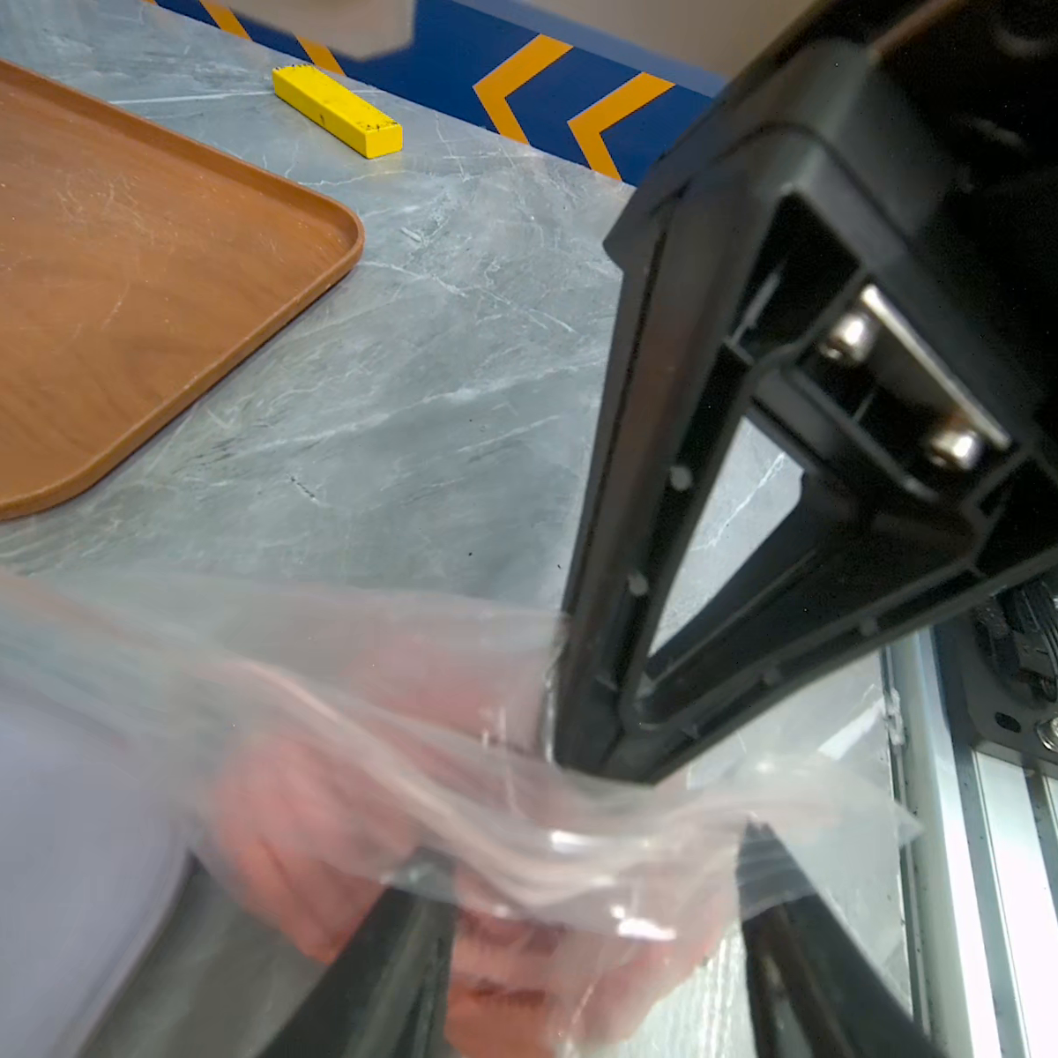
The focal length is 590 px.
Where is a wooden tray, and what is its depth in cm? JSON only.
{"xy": [33, 266], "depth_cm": 25.3}
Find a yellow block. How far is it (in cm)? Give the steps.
Location: (351, 119)
Edge pixels: (277, 69), (398, 151)
Span in the image = √((398 - 277)² + (151 - 69)²) = 146 px
Physical span ≈ 9.4 cm
Depth = focal length · physical span / span in the image = 590 · 9.4 / 146 = 38.0 cm
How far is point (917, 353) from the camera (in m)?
0.07
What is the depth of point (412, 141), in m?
0.40
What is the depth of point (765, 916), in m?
0.08
